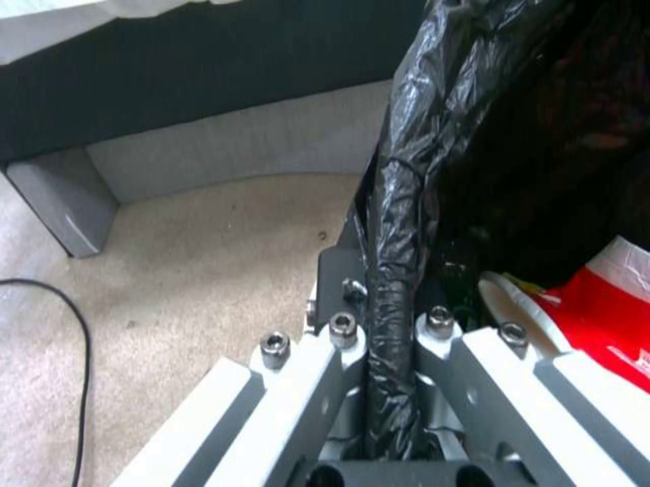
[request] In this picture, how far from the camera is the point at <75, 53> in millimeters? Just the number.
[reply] 397
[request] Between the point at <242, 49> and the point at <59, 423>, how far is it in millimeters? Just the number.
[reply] 459
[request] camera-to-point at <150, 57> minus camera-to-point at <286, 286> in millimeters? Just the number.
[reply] -103
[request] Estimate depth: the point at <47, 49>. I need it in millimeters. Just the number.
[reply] 389
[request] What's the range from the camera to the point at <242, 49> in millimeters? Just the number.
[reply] 437
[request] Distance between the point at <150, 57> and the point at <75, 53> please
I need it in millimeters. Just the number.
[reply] 84
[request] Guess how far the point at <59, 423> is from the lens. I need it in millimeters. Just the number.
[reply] 450
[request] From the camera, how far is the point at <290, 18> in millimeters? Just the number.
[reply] 422
